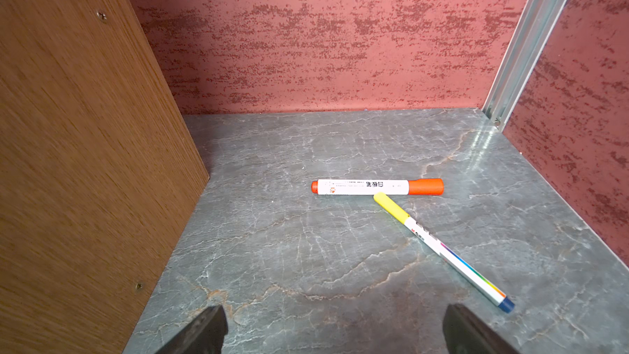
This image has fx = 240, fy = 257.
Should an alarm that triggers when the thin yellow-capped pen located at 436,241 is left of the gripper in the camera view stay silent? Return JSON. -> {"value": "yes"}
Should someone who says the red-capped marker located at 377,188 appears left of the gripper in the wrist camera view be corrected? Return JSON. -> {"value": "yes"}
